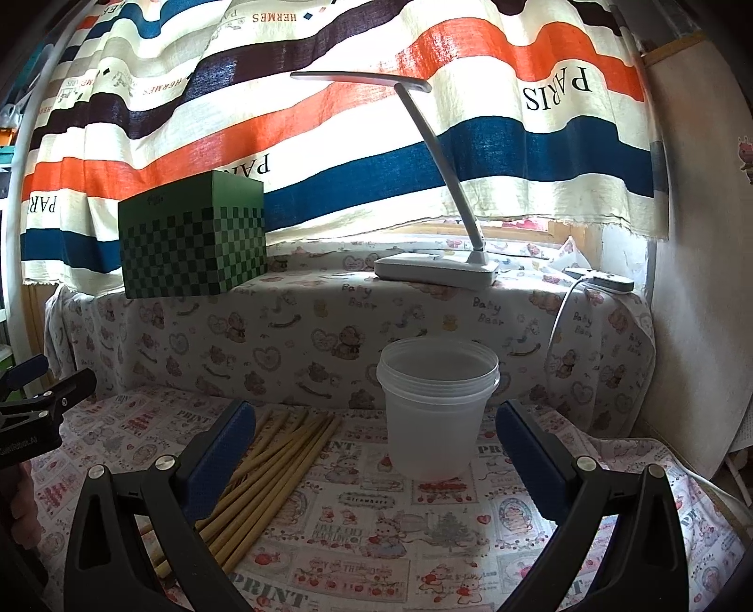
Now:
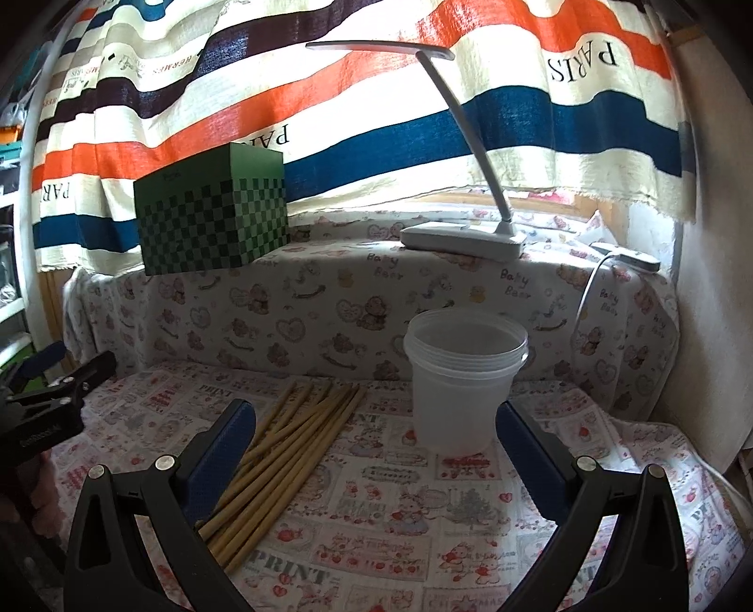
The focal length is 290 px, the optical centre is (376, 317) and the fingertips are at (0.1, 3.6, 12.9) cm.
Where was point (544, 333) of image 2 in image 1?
[518, 358]
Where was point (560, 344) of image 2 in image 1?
[535, 369]
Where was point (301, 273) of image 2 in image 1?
[277, 303]
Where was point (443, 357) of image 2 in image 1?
[416, 384]
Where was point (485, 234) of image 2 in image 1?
[458, 263]
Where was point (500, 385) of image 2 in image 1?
[474, 409]
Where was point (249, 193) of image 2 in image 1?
[229, 221]
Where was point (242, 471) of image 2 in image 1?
[224, 492]
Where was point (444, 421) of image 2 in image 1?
[419, 447]
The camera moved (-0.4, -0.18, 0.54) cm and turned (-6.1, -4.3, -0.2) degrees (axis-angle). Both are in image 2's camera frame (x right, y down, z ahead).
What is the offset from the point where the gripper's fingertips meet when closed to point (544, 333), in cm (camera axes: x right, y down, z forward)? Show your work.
In image 1: (518, 358)
Lens distortion: too large to triangulate
Depth by eye ≈ 27.7 cm
Right of the camera ≈ 18.3 cm
Down from the camera ≈ 1.7 cm
Offset = (right, down, depth) − fingertips = (18.3, 1.7, 27.7) − (0.1, 3.6, 12.9) = (18.2, -1.9, 14.8) cm
Between the fingers? no
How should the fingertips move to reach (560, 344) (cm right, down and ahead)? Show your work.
In image 1: (535, 369)
Lens distortion: too large to triangulate
Depth by eye ≈ 27.9 cm
Right of the camera ≈ 20.8 cm
Down from the camera ≈ 3.1 cm
Offset = (right, down, depth) − fingertips = (20.8, 3.1, 27.9) − (0.1, 3.6, 12.9) = (20.7, -0.5, 15.0) cm
Between the fingers? no
